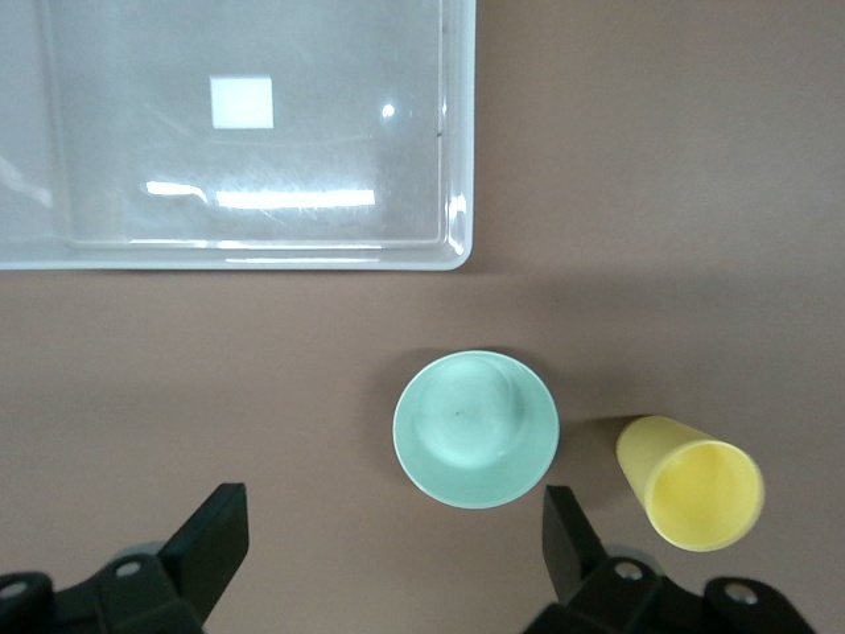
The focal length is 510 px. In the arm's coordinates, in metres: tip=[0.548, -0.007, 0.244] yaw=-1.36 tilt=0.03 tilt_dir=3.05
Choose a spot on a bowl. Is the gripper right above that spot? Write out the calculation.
Bowl: at (475, 427)
Spot straight below the gripper: (416, 365)
Gap right in the picture ≈ 0.046 m
Gap up in the picture ≈ -0.053 m
Picture right, in the arm's axes = (cos(yaw), sin(yaw)) = (cos(-1.36), sin(-1.36)) = (0.209, -0.978)
Picture up, in the arm's axes = (-sin(yaw), cos(yaw)) = (0.978, 0.209)
Move = gap right * picture right + gap up * picture up = 0.046 * (0.209, -0.978) + (-0.053) * (0.978, 0.209) = (-0.042, -0.056) m
Target = tip + move = (0.548, -0.007) + (-0.042, -0.056) = (0.506, -0.063) m
Distance to move = sqrt((-0.042)^2 + (-0.056)^2) = 0.070 m
Lined up (within 0.02 m)? 0.070 >= 0.02, so no
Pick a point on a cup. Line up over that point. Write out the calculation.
Cup: at (692, 482)
Spot straight below the gripper: (416, 365)
Gap right in the picture ≈ 0.206 m
Gap up in the picture ≈ -0.088 m
Picture right, in the arm's axes = (cos(yaw), sin(yaw)) = (cos(-1.36), sin(-1.36)) = (0.209, -0.978)
Picture up, in the arm's axes = (-sin(yaw), cos(yaw)) = (0.978, 0.209)
Move = gap right * picture right + gap up * picture up = 0.206 * (0.209, -0.978) + (-0.088) * (0.978, 0.209) = (-0.043, -0.220) m
Target = tip + move = (0.548, -0.007) + (-0.043, -0.220) = (0.505, -0.227) m
Distance to move = sqrt((-0.043)^2 + (-0.220)^2) = 0.224 m
Lined up before the move (within 0.02 m)? 0.224 >= 0.02, so no
